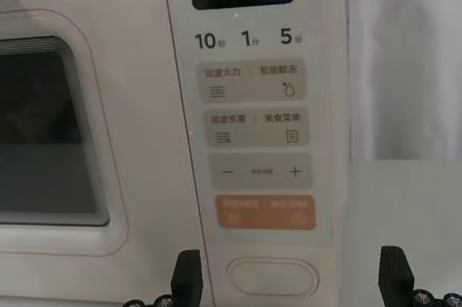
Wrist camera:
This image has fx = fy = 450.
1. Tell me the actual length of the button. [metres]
0.056
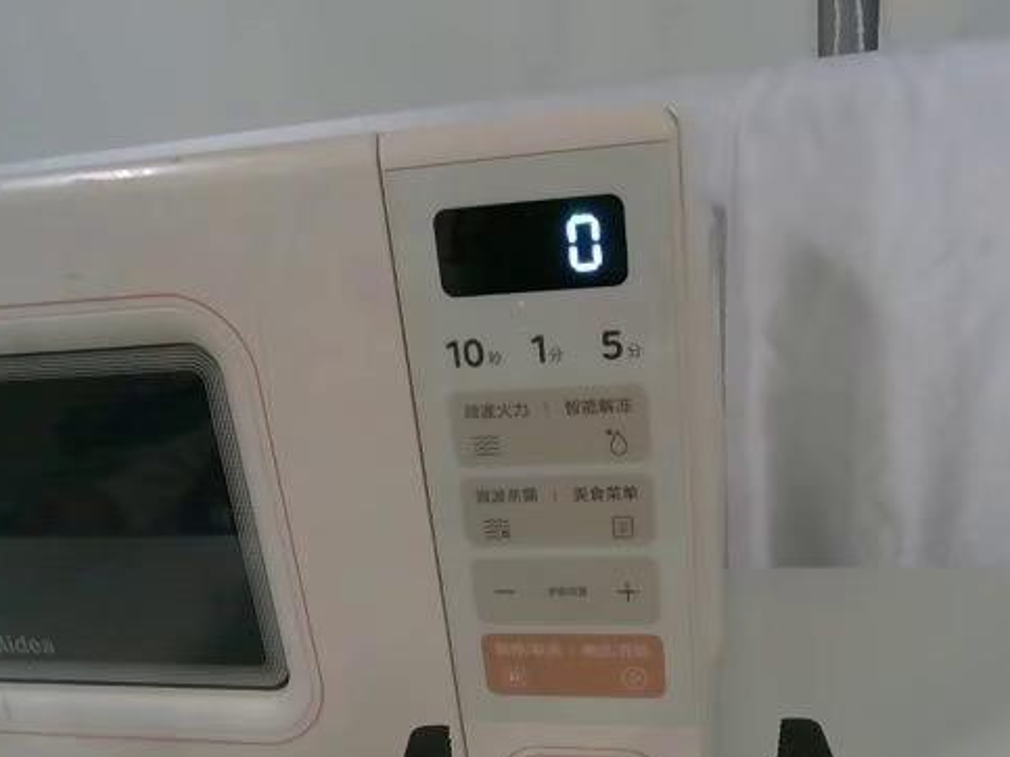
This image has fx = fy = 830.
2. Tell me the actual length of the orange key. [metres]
0.057
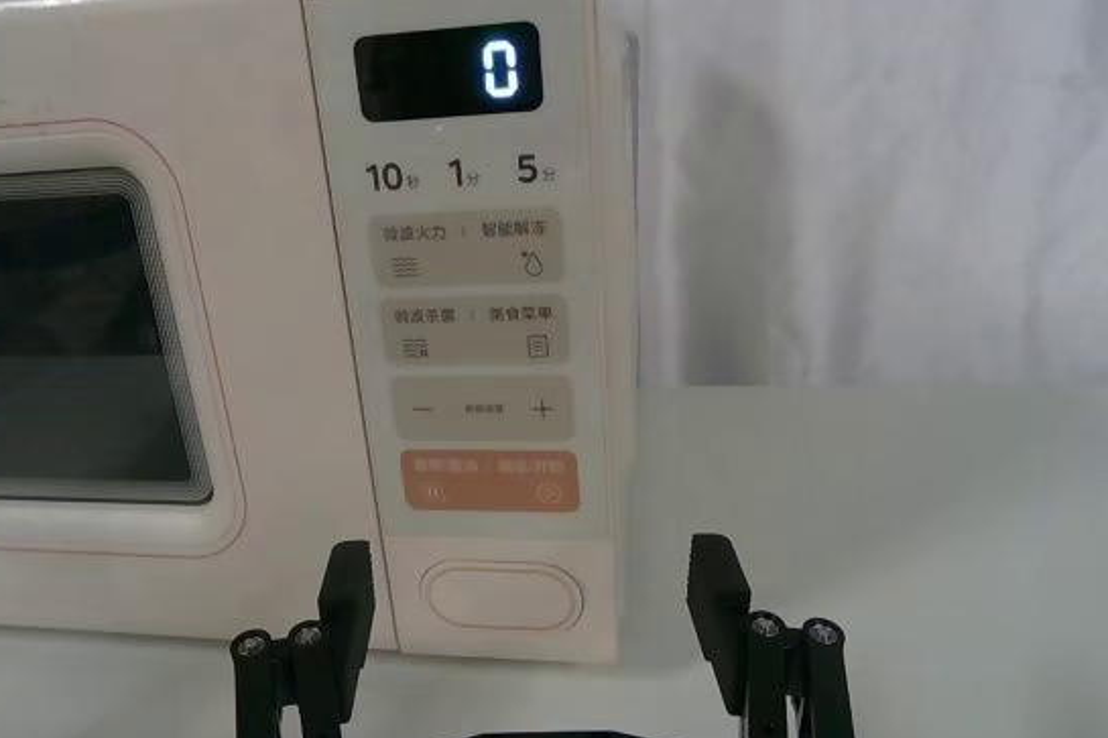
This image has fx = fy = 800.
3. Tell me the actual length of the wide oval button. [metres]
0.055
